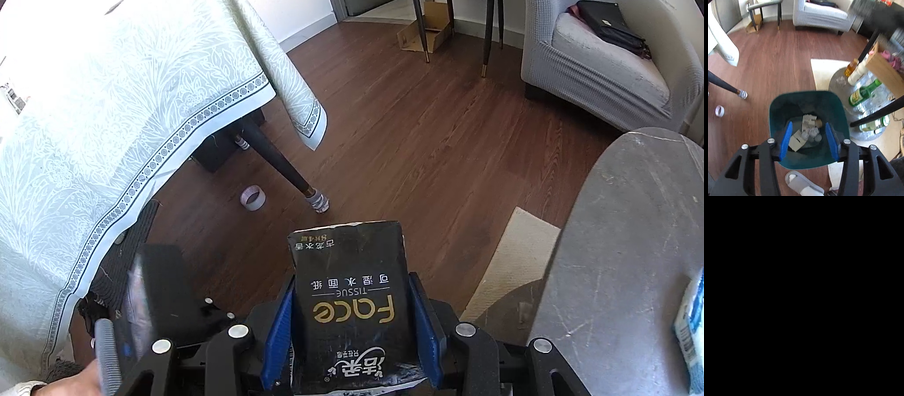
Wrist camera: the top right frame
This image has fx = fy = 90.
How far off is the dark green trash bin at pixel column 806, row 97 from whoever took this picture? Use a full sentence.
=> The z-distance from the camera to the dark green trash bin at pixel column 806, row 97 is 31.6 centimetres.
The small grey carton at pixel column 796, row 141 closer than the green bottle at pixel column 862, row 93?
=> No
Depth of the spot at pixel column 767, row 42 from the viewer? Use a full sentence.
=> The spot at pixel column 767, row 42 appears at a camera distance of 78.9 centimetres.
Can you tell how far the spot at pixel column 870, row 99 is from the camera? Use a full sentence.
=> Looking through the camera, the spot at pixel column 870, row 99 is about 33.4 centimetres away.
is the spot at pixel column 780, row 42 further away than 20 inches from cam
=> Yes
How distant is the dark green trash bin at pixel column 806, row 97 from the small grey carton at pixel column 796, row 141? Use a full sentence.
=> The straight-line distance between the small grey carton at pixel column 796, row 141 and the dark green trash bin at pixel column 806, row 97 is 23.8 centimetres.
